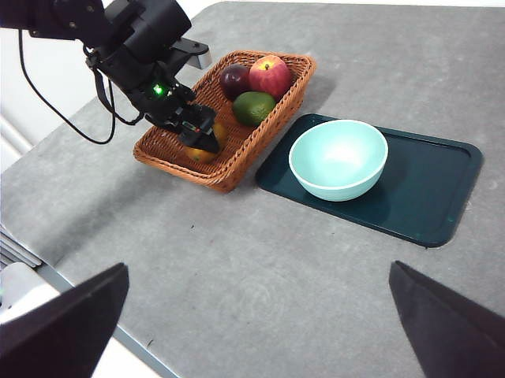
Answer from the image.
**If you stood behind the camera looking the way it points, which hand would be on the side of the brown wicker basket at (158, 149): left or right?**
left

**Is it false that the bowl at (337, 157) sits left of the photo's centre?**
yes

